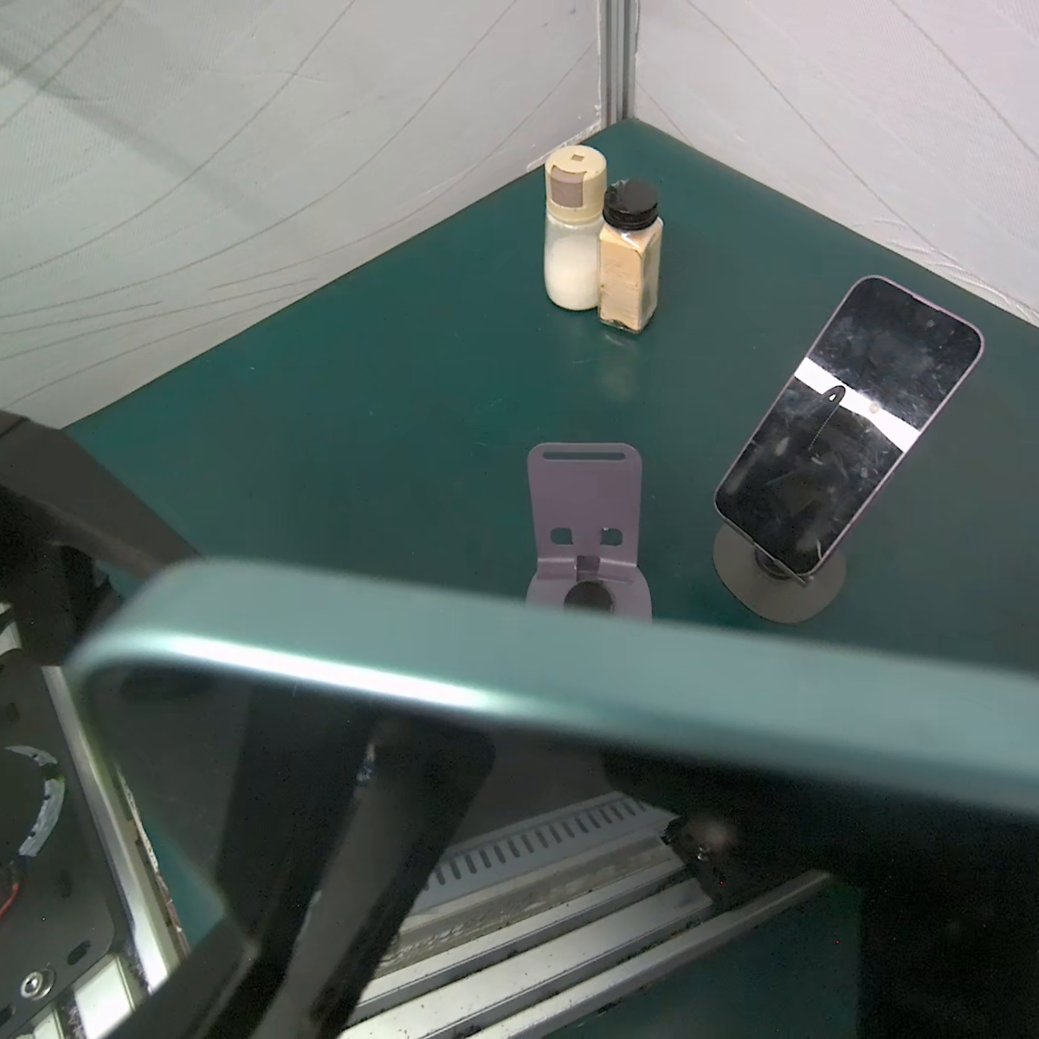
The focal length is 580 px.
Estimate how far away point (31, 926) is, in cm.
29.5
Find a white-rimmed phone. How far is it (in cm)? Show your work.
Pixel: (893, 355)
Edges: (789, 379), (898, 463)
Apparent size = √((898 − 789)² + (463 − 379)²) = 138 px
Real size ≈ 7.0 cm
Distance from the camera = focal length × real size ÷ apparent size = 580 × 7.0 ÷ 138 = 29.4 cm
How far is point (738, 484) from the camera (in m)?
0.34
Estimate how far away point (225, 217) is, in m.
0.52
